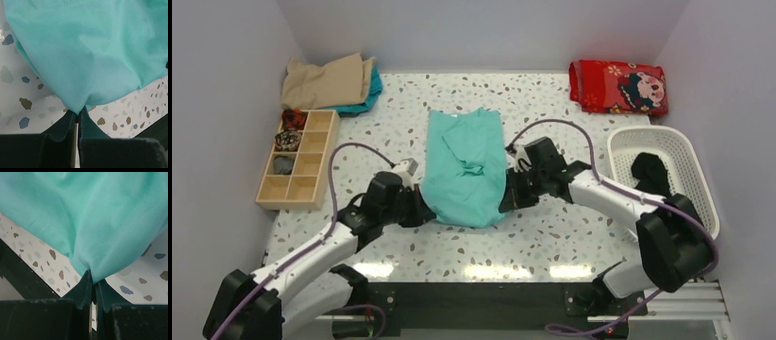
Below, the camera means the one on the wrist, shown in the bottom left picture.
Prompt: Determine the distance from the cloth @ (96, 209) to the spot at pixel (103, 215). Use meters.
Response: 0.011 meters

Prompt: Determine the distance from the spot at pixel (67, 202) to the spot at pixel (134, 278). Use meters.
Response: 0.125 meters

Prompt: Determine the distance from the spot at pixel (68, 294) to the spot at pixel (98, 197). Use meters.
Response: 0.115 meters

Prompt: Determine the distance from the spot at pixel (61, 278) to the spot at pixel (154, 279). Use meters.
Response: 0.166 meters

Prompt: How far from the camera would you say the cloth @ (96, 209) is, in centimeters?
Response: 16.9 centimeters

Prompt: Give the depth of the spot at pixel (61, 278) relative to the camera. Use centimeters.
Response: 28.9 centimeters

